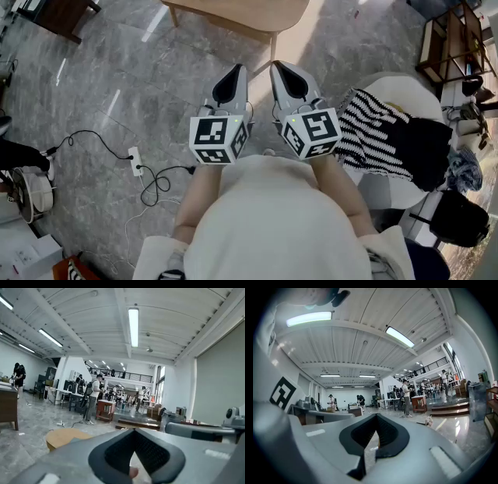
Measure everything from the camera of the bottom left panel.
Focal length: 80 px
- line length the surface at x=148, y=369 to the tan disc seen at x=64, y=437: 513 cm
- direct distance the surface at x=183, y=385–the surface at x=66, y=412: 417 cm
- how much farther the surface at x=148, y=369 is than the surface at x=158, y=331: 327 cm
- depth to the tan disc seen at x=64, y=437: 74 cm
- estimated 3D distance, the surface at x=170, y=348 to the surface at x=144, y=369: 288 cm
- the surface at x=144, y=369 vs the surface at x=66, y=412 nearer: The surface at x=66, y=412
